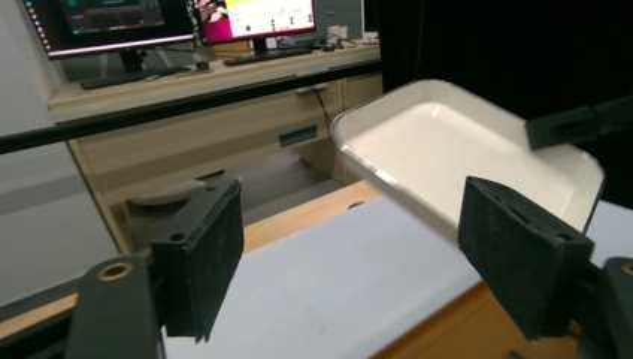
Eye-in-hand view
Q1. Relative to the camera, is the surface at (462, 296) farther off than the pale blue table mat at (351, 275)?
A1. no

